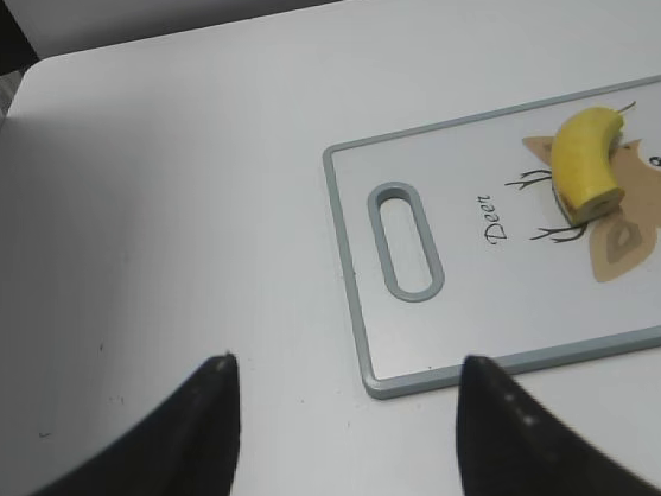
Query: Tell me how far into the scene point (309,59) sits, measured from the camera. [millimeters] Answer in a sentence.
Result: In this image, the depth of point (309,59) is roughly 562 mm.
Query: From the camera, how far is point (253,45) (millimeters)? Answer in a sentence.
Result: Point (253,45) is at a depth of 590 mm.
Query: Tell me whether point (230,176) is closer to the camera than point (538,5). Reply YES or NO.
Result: YES
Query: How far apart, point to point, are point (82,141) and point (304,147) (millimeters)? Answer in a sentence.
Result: As the crow flies, point (82,141) to point (304,147) is 205 mm.
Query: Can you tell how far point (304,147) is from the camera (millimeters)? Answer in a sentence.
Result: The camera sees point (304,147) at a depth of 487 mm.
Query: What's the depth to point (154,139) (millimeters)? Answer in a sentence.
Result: The estimated depth of point (154,139) from the camera is 518 mm.
